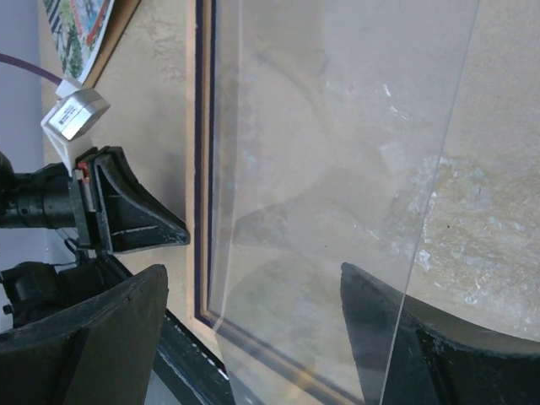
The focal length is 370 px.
How much approach distance remains between the fingertips and the pane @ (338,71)?
A. 17cm B. 55cm C. 30cm D. 9cm
Answer: A
Would you say the pane is left or right of the gripper?
A. left B. right
Answer: B
